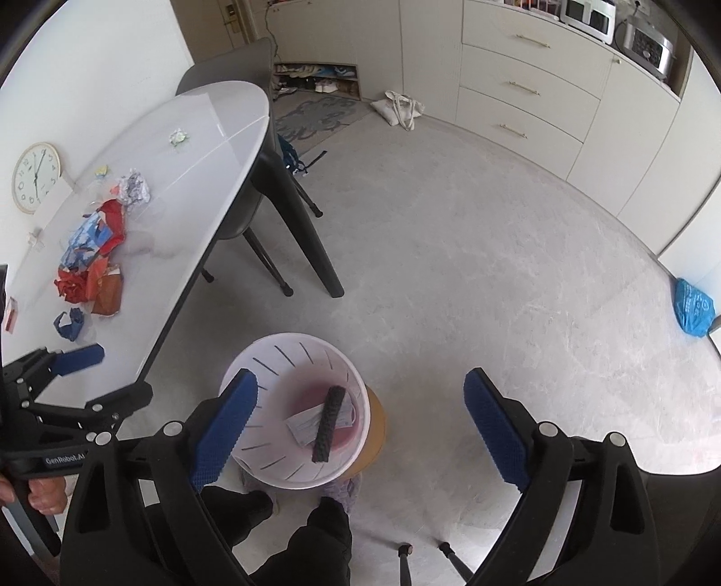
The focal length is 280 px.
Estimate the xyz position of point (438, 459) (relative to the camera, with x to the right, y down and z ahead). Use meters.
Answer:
(0.256, 0.527, 0.767)

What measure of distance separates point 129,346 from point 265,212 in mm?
1221

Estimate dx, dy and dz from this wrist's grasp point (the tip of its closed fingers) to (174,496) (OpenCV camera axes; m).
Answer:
(-0.047, 0.013, -0.086)

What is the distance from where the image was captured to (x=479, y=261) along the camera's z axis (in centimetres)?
107.0

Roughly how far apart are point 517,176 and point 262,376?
61.71 inches

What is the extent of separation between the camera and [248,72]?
0.615 metres

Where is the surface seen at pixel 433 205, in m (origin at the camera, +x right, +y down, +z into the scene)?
(0.344, -0.426, 1.225)

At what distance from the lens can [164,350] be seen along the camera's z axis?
40.27 inches

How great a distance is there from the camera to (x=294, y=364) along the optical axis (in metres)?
0.533

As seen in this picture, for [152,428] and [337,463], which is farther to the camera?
[152,428]

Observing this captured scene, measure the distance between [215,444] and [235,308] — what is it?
111.5cm

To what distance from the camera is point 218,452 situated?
73mm

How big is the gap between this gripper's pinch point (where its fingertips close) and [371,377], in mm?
820

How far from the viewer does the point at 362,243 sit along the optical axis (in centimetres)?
116.2

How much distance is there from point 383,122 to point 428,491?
2.005 metres

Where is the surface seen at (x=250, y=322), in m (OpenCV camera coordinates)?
(-0.433, 0.102, 1.047)

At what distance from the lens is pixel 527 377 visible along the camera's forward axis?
0.844m

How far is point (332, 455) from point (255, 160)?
1.737 feet

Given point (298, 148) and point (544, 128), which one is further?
point (298, 148)

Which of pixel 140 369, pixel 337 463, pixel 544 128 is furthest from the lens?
pixel 544 128

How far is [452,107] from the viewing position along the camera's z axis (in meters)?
1.385

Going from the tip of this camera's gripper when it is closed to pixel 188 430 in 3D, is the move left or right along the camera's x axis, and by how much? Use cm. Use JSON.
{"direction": "left", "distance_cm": 5.5}

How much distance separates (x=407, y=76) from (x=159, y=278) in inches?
74.28

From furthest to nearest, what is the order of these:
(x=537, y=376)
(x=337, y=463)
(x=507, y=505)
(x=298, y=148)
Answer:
(x=298, y=148) → (x=537, y=376) → (x=507, y=505) → (x=337, y=463)

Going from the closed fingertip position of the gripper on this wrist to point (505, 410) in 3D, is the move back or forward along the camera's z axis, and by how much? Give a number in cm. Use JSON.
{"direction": "back", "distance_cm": 5.0}

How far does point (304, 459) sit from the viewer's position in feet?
1.557

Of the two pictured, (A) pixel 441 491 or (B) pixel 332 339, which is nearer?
(A) pixel 441 491
